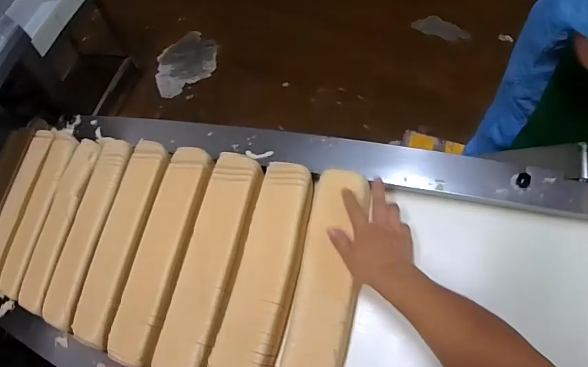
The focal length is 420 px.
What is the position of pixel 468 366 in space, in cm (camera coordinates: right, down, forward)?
(16.4, 17.6, 35.1)

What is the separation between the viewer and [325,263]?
56.8 cm

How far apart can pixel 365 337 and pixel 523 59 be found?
2.008ft

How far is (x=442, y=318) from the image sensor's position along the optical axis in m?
0.410

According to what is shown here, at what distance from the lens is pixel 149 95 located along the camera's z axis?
2124 mm

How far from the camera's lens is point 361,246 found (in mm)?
550

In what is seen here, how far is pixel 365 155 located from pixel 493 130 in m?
0.406

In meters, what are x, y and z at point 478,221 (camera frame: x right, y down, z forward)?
(0.282, 0.057, 0.601)

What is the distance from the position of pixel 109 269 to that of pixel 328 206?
0.395m

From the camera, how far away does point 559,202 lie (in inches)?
22.91

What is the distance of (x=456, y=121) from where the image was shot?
5.859 ft

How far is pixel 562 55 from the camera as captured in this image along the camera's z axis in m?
0.601

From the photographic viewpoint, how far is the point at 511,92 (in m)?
0.798

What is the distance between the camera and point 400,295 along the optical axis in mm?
470

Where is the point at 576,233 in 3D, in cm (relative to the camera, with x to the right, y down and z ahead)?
(43.9, 7.7, 54.8)
